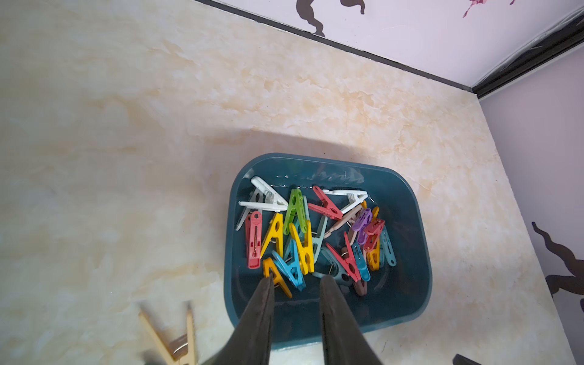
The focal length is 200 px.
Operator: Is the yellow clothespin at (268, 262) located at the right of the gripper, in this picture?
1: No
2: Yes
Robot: 1
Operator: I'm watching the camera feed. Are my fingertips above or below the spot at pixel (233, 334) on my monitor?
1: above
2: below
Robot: 1
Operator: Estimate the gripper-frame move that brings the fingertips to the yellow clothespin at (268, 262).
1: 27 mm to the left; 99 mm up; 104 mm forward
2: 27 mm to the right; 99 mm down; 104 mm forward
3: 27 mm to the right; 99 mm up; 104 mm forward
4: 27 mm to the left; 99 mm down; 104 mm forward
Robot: 4
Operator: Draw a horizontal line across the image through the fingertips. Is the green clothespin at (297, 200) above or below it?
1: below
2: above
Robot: 2
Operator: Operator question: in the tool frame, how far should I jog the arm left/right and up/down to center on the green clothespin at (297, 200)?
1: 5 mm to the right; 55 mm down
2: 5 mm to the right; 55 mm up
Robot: 1
